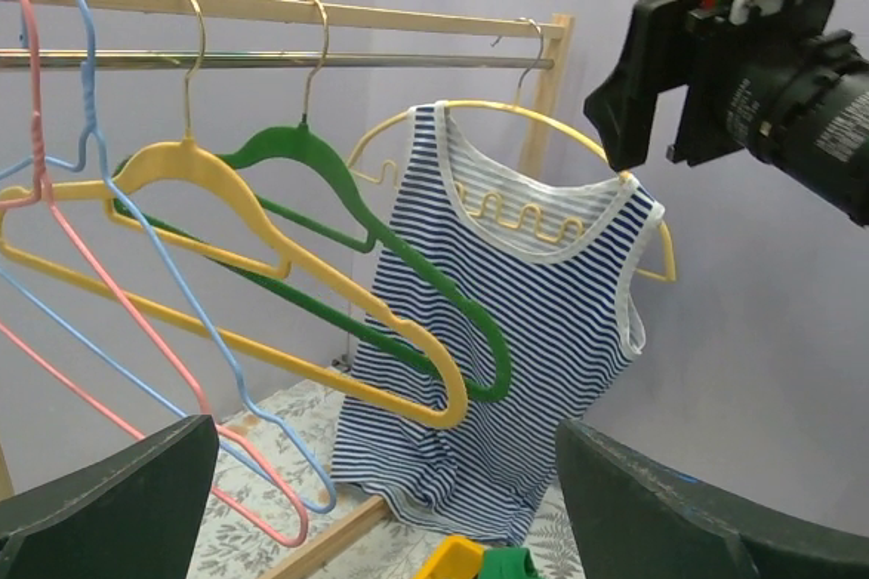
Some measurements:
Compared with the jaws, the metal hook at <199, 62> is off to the left.
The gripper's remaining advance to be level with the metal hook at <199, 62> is 10.5 in.
